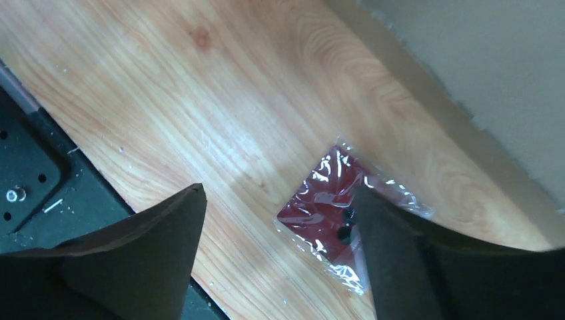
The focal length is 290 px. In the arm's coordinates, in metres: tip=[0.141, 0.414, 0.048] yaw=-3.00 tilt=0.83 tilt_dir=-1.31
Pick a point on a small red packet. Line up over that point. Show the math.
Small red packet: pixel (327, 213)
Where the gripper would land: (277, 184)
Error right in the image ≈ 0.031 m
Error up in the image ≈ -0.018 m
Image right, in the arm's axes = (cos(yaw), sin(yaw)) = (cos(-3.00), sin(-3.00)) = (-0.990, -0.141)
Image up, in the arm's axes = (-sin(yaw), cos(yaw)) = (0.141, -0.990)
Move = error right · image right + error up · image up = 0.031 · (-0.990, -0.141) + (-0.018) · (0.141, -0.990) = (-0.033, 0.013) m
Goal = tip + move = (0.141, 0.414) + (-0.033, 0.013) = (0.108, 0.427) m
Length of the move = √((-0.033)² + 0.013²) = 0.035 m
Lined up before moving (within 0.02 m)? 0.035 ≥ 0.02, so no
